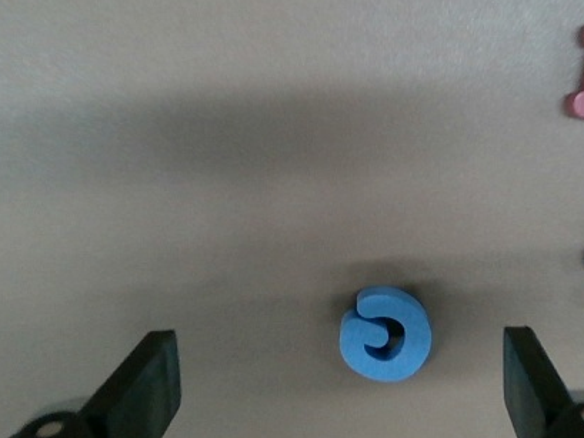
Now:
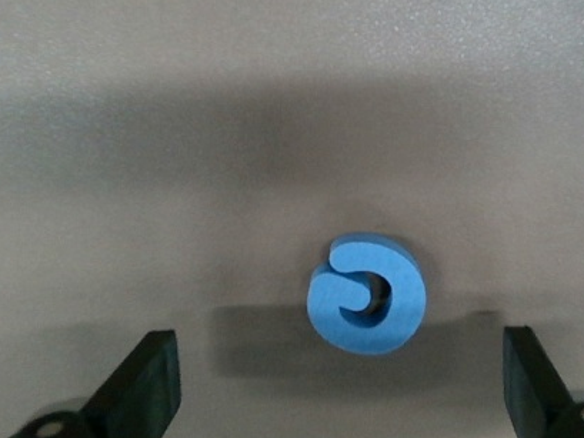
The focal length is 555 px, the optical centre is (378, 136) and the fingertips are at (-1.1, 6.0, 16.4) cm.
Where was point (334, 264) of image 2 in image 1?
[360, 311]
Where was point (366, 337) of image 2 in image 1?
[385, 367]
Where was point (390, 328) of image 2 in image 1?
[404, 361]
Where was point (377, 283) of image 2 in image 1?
[393, 325]
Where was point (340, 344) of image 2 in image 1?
[365, 373]
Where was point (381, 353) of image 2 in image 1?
[397, 379]
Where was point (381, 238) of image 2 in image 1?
[397, 291]
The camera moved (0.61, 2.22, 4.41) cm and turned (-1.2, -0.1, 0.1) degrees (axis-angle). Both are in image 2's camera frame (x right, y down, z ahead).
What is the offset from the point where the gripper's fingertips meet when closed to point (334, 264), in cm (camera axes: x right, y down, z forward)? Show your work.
In image 1: (360, 311)
Lens distortion: small
With the camera's turn undone = (360, 311) rotated by (1.2, 0.1, -0.1) degrees = (361, 298)
Disparity in y = 298 − 264 = 34 px
Pixels from centre = 298 − 136 = 162 px
Depth = (focal length × move down − pixels from centre × move ahead) / disparity = (555 × 2.22 − 162 × 4.41) / 34 = (1232.1 − 714.42) / 34 = 517.68 / 34 = 15.2 cm
Right of the camera = (x − centre x) × depth / focal length = (334 − 378) × 15.2 / 555 = -1.2 cm
Down from the camera = (y − centre y) × depth / focal length = (264 − 136) × 15.2 / 555 = 3.5 cm
Offset = (right, down, depth) − fingertips = (-1.2, 3.5, 15.2) − (-1.1, 6.0, 16.4) = (-0.1, -2.5, -1.2) cm
Between the fingers? no
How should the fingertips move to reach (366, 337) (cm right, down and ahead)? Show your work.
In image 1: (385, 367)
Lens distortion: small
With the camera's turn undone = (385, 367) rotated by (1.2, 0.1, -0.1) degrees = (386, 353)
Disparity in x = 386 − 366 = 20 px
Pixels from centre = 386 − 378 = 8 px
Depth = (focal length × move right − pixels from centre × move ahead) / disparity = (555 × 0.61 − 8 × 4.41) / 20 = (338.55 − 35.28) / 20 = 303.27 / 20 = 15.2 cm
Right of the camera = (x − centre x) × depth / focal length = (366 − 378) × 15.2 / 555 = -0.3 cm
Down from the camera = (y − centre y) × depth / focal length = (337 − 136) × 15.2 / 555 = 5.5 cm
Offset = (right, down, depth) − fingertips = (-0.3, 5.5, 15.2) − (-1.1, 6.0, 16.4) = (0.8, -0.5, -1.2) cm
Between the fingers? yes
